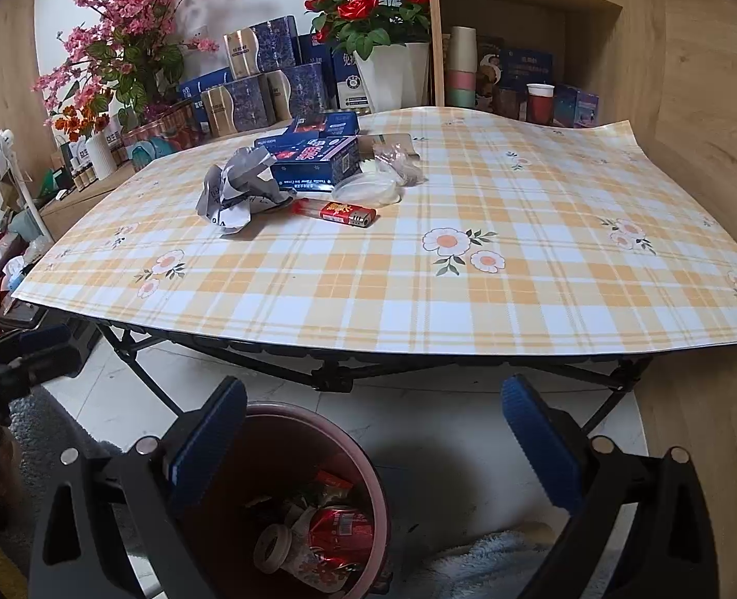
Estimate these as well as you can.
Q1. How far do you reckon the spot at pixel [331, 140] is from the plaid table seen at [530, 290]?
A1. 292 mm

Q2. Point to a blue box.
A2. [318, 152]

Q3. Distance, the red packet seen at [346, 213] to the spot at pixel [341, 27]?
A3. About 508 mm.

